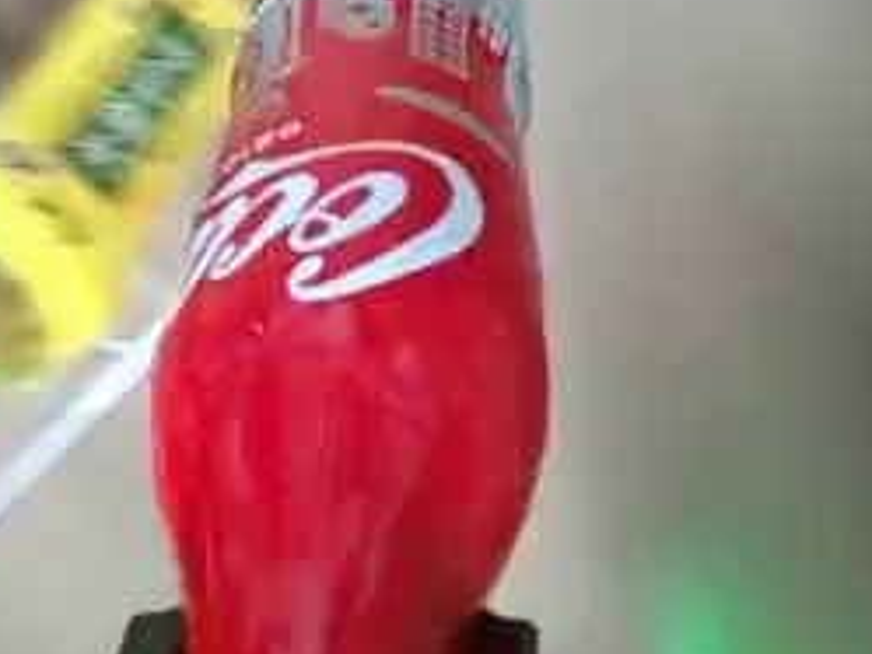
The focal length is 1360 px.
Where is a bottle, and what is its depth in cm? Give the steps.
Pixel: (351, 379)
Opposite edges: (156, 465), (535, 473)
Span in pixels = √((535 − 156)² + (473 − 465)²) = 379 px
Physical span ≈ 4.1 cm
Distance from the camera = focal length × physical span / span in pixels = 1360 × 4.1 / 379 = 14.7 cm
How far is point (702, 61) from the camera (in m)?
0.452
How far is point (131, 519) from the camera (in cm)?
66.1
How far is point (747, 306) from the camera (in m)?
0.507
